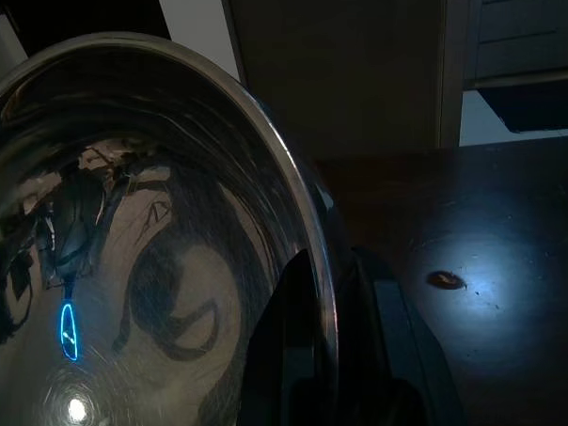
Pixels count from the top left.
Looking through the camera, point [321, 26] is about 84.3 cm away.
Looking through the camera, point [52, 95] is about 12.9 cm away.
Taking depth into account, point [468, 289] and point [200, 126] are 25.5 cm apart.
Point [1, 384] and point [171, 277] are 8.3 cm apart.
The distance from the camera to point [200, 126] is 12.2 cm.
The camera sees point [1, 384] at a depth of 15.0 cm.
